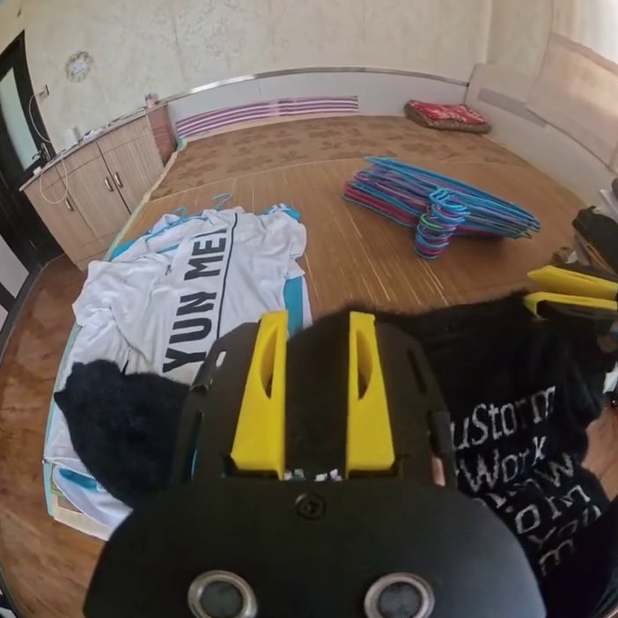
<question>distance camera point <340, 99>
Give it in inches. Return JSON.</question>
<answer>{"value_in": 53.3}</answer>
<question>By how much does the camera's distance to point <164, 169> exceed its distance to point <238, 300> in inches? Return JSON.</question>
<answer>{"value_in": 24.8}</answer>
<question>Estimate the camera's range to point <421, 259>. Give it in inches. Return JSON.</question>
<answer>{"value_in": 19.4}</answer>
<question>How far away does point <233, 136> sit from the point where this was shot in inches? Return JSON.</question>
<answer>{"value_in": 50.8}</answer>
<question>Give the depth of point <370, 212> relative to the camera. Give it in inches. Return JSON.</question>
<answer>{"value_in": 24.1}</answer>
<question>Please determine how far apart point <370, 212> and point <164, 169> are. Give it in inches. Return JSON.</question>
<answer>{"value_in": 45.6}</answer>
